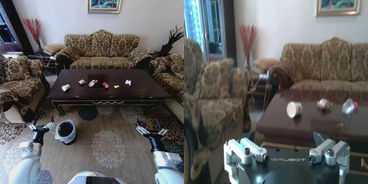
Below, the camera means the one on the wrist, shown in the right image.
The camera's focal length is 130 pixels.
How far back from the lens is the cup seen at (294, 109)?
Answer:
0.81 meters
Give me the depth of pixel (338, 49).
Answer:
2.24 meters
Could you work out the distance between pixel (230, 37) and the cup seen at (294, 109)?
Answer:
2.35 meters
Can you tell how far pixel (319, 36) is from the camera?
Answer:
2.52 meters
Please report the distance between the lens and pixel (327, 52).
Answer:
2.27 meters
